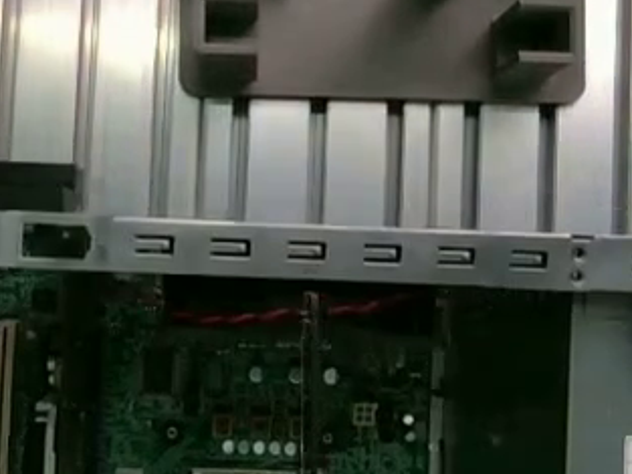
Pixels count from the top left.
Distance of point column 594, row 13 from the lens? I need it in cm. Depth: 42.7 centimeters.
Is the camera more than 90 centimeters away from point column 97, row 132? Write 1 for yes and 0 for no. 0
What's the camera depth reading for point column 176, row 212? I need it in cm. 39.8 centimeters or so.
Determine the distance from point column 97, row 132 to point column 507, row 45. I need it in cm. Best guess: 20.8 centimeters.
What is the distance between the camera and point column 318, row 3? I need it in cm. Point column 318, row 3 sits about 40.7 centimeters away.
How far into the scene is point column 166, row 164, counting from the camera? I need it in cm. Around 39.9 centimeters.
